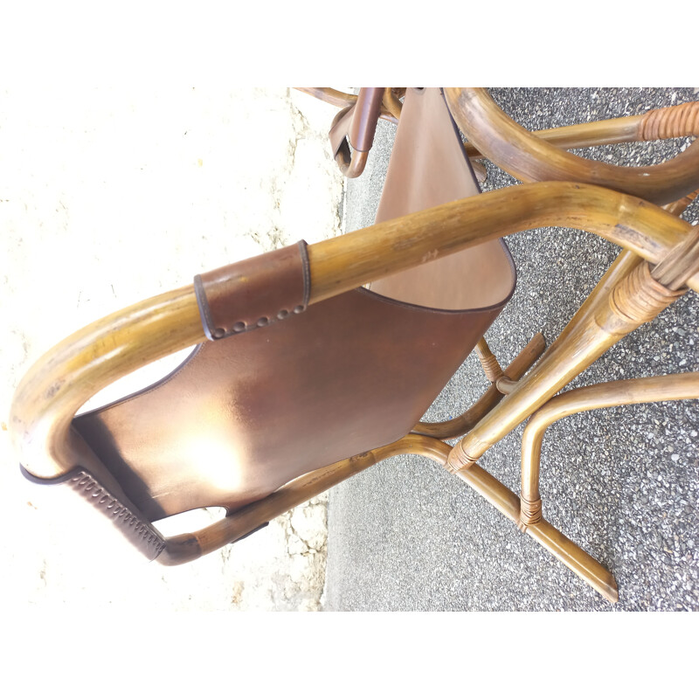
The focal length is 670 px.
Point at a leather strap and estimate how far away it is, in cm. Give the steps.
Location: (253, 292)
Opposite edges: (200, 314), (309, 267)
Size in the image = √((309 - 200)² + (314 - 267)²) = 119 px
Physical size ≈ 11.7 cm
Distance = focal length · physical size / size in the image = 670 · 11.7 / 119 = 65.9 cm
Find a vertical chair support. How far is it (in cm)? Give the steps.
Location: (571, 356)
Opposite edges: (447, 467), (654, 279)
Size in the image = √((654 - 447)² + (467 - 279)²) = 280 px
Physical size ≈ 38.8 cm
Distance = focal length · physical size / size in the image = 670 · 38.8 / 280 = 92.8 cm
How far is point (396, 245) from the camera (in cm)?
69.7
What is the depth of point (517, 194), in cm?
73.9
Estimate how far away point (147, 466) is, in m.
0.881
